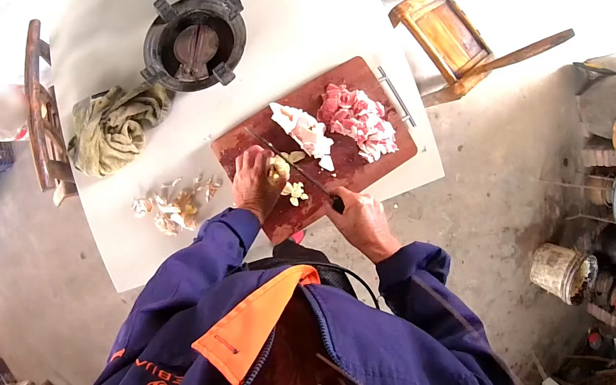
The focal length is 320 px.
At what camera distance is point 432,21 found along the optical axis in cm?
97.3

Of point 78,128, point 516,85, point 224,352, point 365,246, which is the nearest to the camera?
point 224,352

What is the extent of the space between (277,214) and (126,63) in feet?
1.552

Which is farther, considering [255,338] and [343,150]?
[343,150]

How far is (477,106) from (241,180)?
1.356m

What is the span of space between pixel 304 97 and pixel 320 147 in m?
0.104

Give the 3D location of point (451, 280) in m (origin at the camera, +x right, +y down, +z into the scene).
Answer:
(0.717, 0.434, 1.406)

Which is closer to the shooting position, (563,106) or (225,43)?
(225,43)

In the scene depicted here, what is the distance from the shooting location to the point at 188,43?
0.534 meters

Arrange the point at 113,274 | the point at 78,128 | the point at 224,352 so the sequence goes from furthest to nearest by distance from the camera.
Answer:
the point at 113,274
the point at 78,128
the point at 224,352

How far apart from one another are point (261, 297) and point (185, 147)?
18.02 inches

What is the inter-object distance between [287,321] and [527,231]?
5.770 ft

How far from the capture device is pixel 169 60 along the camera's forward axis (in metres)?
0.550

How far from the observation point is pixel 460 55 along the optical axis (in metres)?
0.988

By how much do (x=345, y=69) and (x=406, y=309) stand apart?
459 mm

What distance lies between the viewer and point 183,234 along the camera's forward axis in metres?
0.602

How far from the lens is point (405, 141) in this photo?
0.623 meters

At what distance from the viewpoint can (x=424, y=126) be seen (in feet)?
2.125

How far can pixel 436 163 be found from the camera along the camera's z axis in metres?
0.659

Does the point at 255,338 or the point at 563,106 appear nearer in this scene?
the point at 255,338

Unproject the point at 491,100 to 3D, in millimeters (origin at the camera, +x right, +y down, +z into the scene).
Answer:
(960, -481, 1387)

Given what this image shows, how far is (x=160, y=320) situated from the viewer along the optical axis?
0.924ft

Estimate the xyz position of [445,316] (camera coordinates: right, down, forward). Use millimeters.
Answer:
(185, 165, 369)
